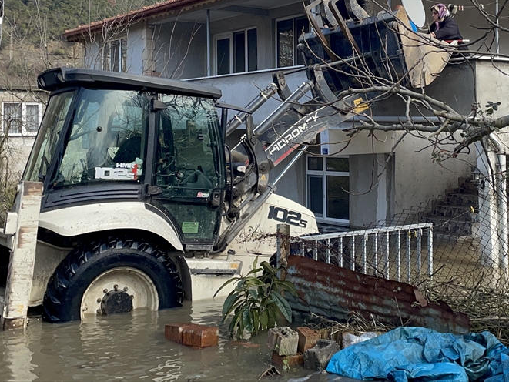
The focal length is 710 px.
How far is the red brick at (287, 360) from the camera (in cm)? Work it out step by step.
Endpoints: (271, 358), (303, 362)
Physical size ≈ 27.2 cm
Apparent size = √((303 - 271)² + (362 - 358)²) = 32 px
Distance from the camera = focal length · physical size / apparent size = 710 · 27.2 / 32 = 603.5 cm
